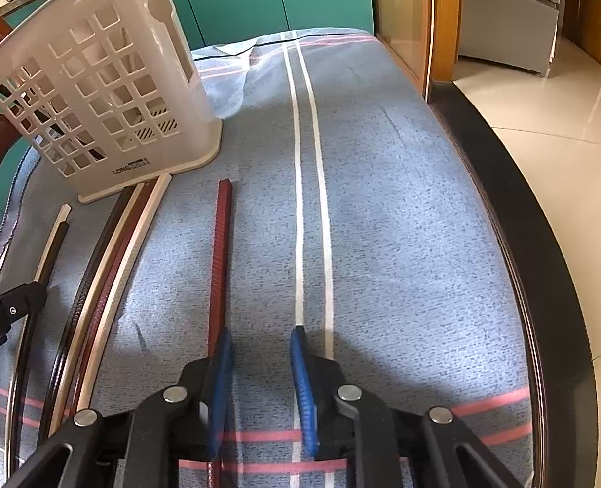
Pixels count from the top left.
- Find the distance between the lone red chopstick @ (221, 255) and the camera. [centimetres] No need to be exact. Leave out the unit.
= 16
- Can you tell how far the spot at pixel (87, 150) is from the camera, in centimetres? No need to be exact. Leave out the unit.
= 18
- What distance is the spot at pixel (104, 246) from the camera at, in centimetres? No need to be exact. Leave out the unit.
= 18
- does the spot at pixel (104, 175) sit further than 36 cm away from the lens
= No
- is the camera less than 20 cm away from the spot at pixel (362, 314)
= Yes
